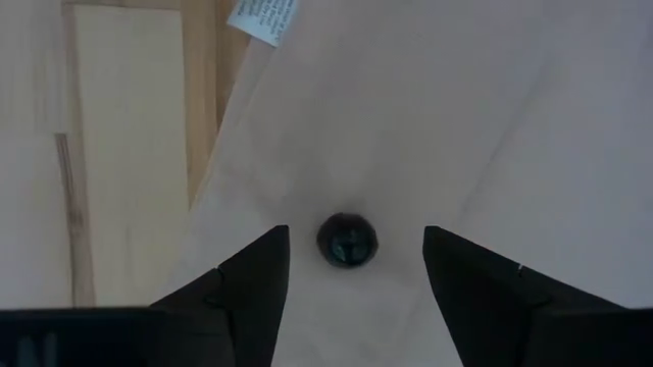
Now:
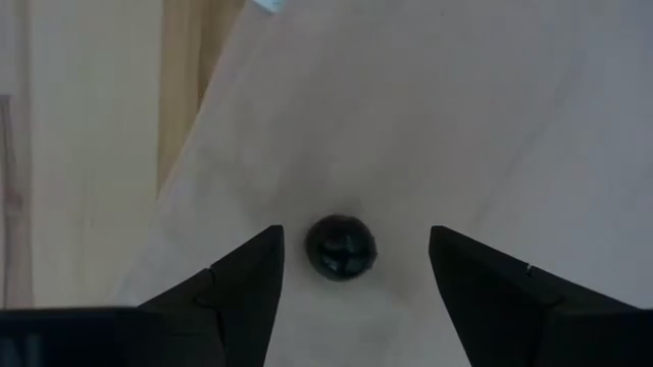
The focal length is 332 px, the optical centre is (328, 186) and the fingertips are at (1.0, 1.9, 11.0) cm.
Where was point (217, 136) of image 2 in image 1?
[236, 154]
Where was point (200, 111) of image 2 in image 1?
[220, 135]
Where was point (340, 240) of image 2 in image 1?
[345, 234]
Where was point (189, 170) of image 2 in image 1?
[215, 184]
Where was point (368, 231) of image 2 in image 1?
[370, 226]
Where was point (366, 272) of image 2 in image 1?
[370, 261]
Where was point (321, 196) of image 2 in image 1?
[327, 197]
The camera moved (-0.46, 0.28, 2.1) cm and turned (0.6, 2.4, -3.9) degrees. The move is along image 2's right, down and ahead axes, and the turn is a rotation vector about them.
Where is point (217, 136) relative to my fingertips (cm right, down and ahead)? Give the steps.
In image 1: (236, 154)
Lens distortion: small
Without the rotation = (236, 154) rotated by (-0.6, -2.4, 3.9) degrees = (223, 150)
Shift in y = 150 - 136 = 14 px
Pixels from centre = 150 - 186 = -36 px
Depth = (focal length · move down - pixels from centre · move ahead) / shift = (332 · 0.28 - (-36) · 2.1) / 14 = (92.96 - (-75.6)) / 14 = 168.56 / 14 = 12.0 cm
Right of the camera = (x - centre x) · depth / focal length = (217 - 328) · 12.0 / 332 = -4.0 cm
Down from the camera = (y - centre y) · depth / focal length = (136 - 186) · 12.0 / 332 = -1.8 cm
Offset = (right, down, depth) - fingertips = (-4.0, -1.8, 12.0) - (1.0, 1.9, 11.0) = (-5.0, -3.7, 1.0) cm
Would closing now pinch that exact spot? no
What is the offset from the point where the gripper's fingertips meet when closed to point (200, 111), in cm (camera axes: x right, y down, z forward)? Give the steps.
In image 1: (220, 135)
Lens distortion: small
Without the rotation = (220, 135) rotated by (-0.6, -2.4, 3.9) degrees = (208, 130)
Shift in y = 130 - 111 = 19 px
Pixels from centre = 130 - 186 = -56 px
Depth = (focal length · move down - pixels from centre · move ahead) / shift = (332 · 0.28 - (-56) · 2.1) / 19 = (92.96 - (-117.6)) / 19 = 210.56 / 19 = 11.1 cm
Right of the camera = (x - centre x) · depth / focal length = (200 - 328) · 11.1 / 332 = -4.3 cm
Down from the camera = (y - centre y) · depth / focal length = (111 - 186) · 11.1 / 332 = -2.5 cm
Offset = (right, down, depth) - fingertips = (-4.3, -2.5, 11.1) - (1.0, 1.9, 11.0) = (-5.3, -4.4, 0.1) cm
Would closing now pinch that exact spot? no
